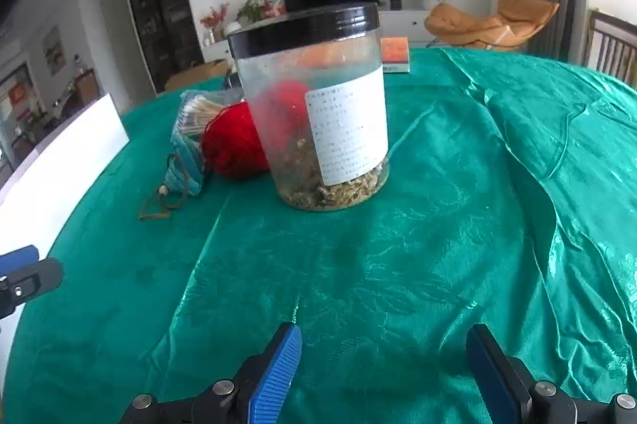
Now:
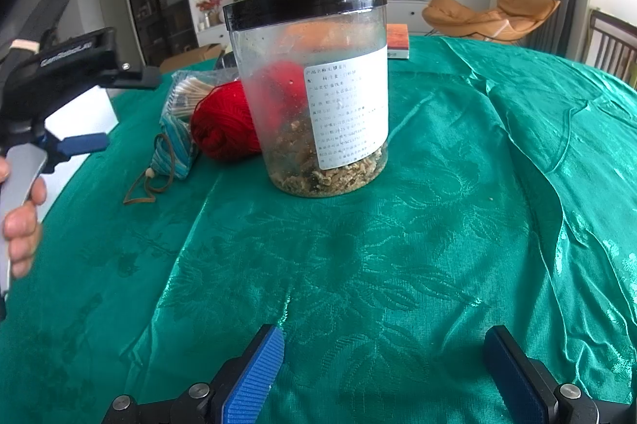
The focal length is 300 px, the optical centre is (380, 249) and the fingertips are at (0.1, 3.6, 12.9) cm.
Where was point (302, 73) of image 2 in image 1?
[304, 97]
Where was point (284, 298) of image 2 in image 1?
[293, 305]
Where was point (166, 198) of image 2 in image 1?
[180, 214]
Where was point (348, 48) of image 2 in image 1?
[345, 72]
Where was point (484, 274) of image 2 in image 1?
[479, 278]
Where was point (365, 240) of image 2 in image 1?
[368, 250]
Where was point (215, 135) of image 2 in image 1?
[226, 155]
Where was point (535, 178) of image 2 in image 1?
[531, 185]
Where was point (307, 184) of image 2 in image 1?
[313, 199]
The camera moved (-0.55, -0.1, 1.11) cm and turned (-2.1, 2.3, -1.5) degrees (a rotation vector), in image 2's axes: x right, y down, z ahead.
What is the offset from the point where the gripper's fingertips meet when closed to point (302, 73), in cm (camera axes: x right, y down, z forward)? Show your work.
In image 1: (304, 97)
Lens distortion: too large to triangulate
Depth ~ 11.1 cm
Right of the camera ~ -3.4 cm
Down from the camera ~ -7.7 cm
From the fingertips = (right, down, depth) - fingertips = (-3.4, -7.7, 11.1) - (0.1, 3.6, 12.9) = (-3.5, -11.3, -1.8) cm
Would closing now pinch that exact spot? no
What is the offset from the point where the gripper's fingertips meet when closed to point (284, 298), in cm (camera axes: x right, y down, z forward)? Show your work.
In image 1: (293, 305)
Lens distortion: small
Without the rotation = (293, 305) rotated by (2.1, -2.3, 1.5) degrees = (279, 292)
Parallax in y = 292 - 298 = -6 px, too small to triangulate
Depth ~ 13.2 cm
Right of the camera ~ -4.4 cm
Down from the camera ~ 2.3 cm
From the fingertips = (right, down, depth) - fingertips = (-4.4, 2.3, 13.2) - (0.1, 3.6, 12.9) = (-4.5, -1.3, 0.3) cm
Would closing now pinch that exact spot? maybe
